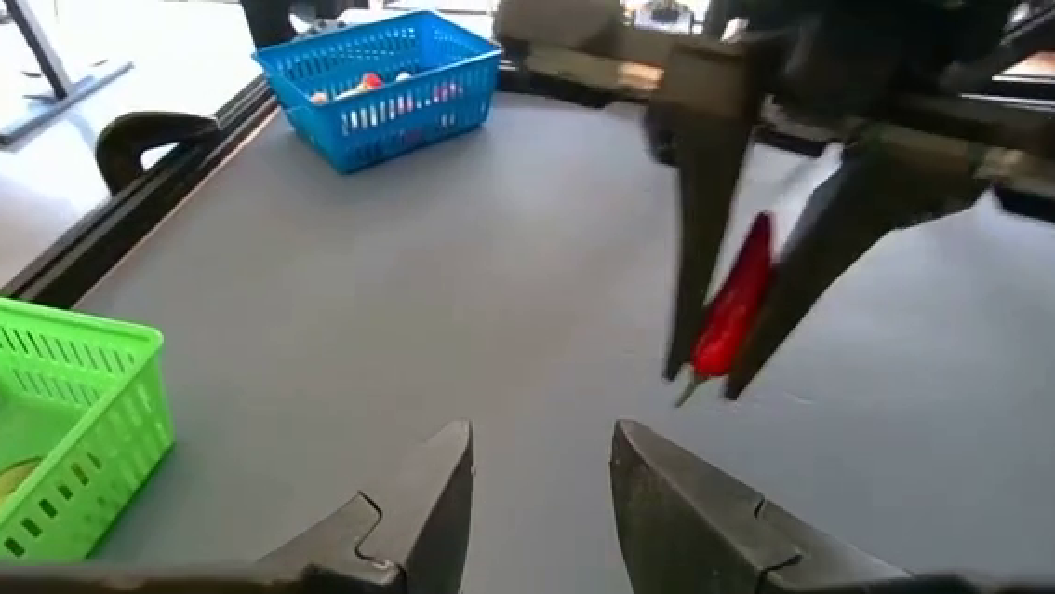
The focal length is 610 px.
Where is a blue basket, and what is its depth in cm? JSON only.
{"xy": [367, 127], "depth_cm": 40.2}
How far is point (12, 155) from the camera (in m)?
2.237
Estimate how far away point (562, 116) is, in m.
0.476
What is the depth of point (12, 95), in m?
2.573
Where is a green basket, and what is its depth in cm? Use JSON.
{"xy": [25, 380], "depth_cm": 27.0}
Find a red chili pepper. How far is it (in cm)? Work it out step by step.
Pixel: (735, 304)
Endpoints: (695, 390), (771, 226)
Apparent size = √((771 − 695)² + (390 − 226)²) = 181 px
Physical size ≈ 5.2 cm
Depth = focal length × physical size ÷ apparent size = 610 × 5.2 ÷ 181 = 17.5 cm
